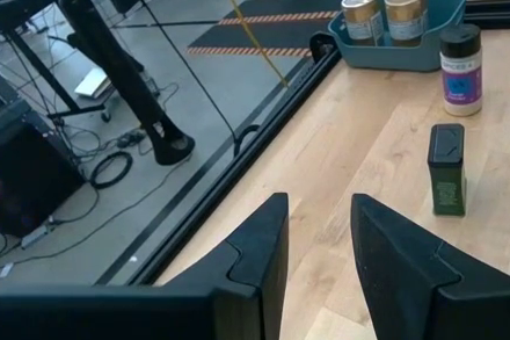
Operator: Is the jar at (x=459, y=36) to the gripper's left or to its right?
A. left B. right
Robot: B.
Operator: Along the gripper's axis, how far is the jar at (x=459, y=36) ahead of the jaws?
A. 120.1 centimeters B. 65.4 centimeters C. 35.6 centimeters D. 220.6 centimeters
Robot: C.
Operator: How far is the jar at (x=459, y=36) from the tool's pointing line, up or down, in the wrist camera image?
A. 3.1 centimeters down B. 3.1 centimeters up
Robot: B.
